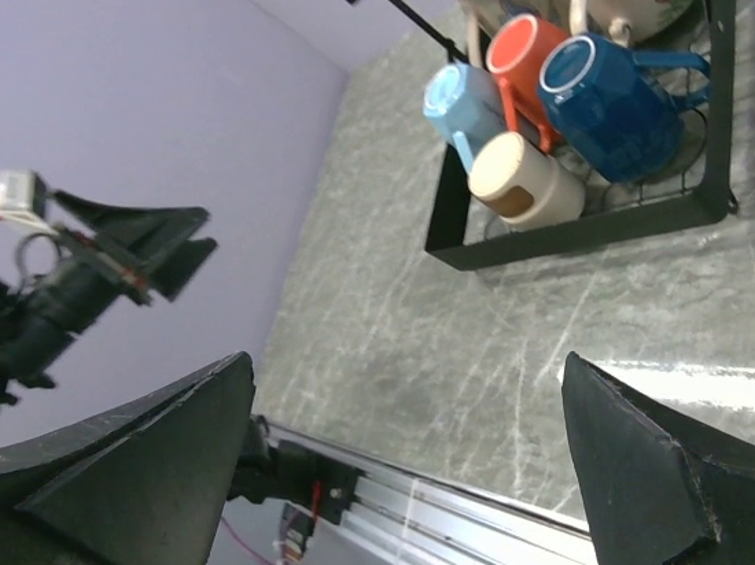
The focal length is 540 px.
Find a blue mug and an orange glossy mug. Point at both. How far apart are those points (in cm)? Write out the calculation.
Blue mug: at (600, 96), depth ≈ 39.1 cm
Orange glossy mug: at (525, 41), depth ≈ 46.8 cm
Difference in the image plane ≈ 8.8 cm
Depth difference = 46.8 - 39.1 = 7.7 cm
Total distance = √(difference in the image plane² + depth difference²) = √(8.8² + 7.7²) = 11.7 cm
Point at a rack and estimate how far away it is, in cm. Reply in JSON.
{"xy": [665, 210], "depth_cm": 38.9}
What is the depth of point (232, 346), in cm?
93.7
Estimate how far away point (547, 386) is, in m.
0.489
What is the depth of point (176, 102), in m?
0.893
